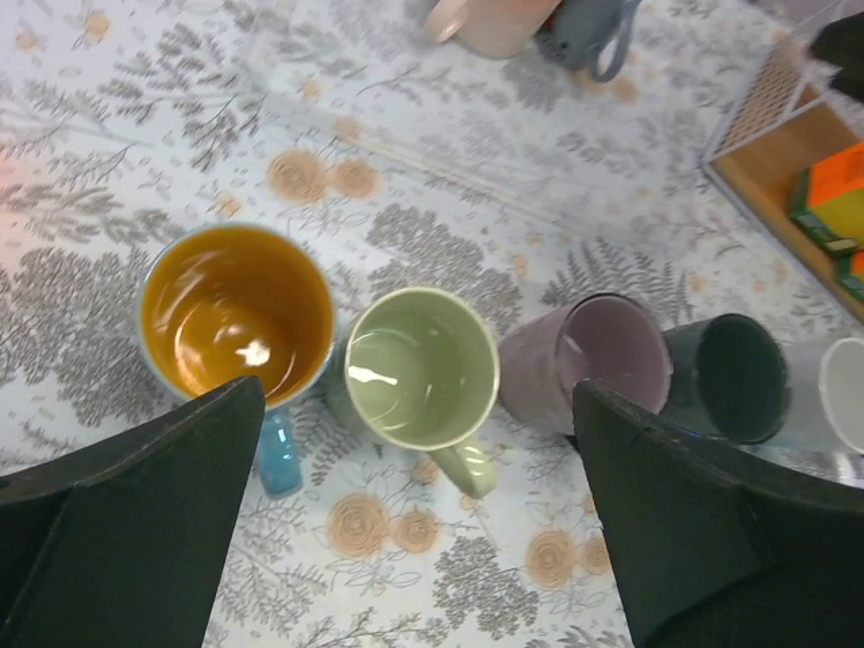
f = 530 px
Query: does the gripper need to shift left to line up with the mug at pixel 235,303
(yes/no)
Result: yes
Query: Measured only along the gripper's pointing direction, how far away from the fingertips is the mug at pixel 235,303? A rough figure will do. Reply in plain English.
Result: 13 cm.
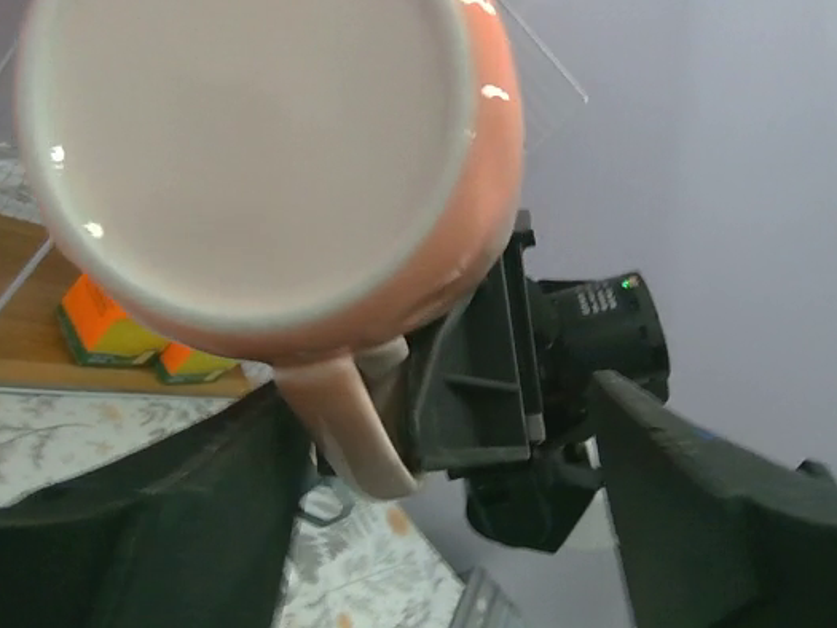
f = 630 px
Query: does the gripper need to shift left to line up with the orange-lined mug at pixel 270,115
(yes/no)
Result: yes
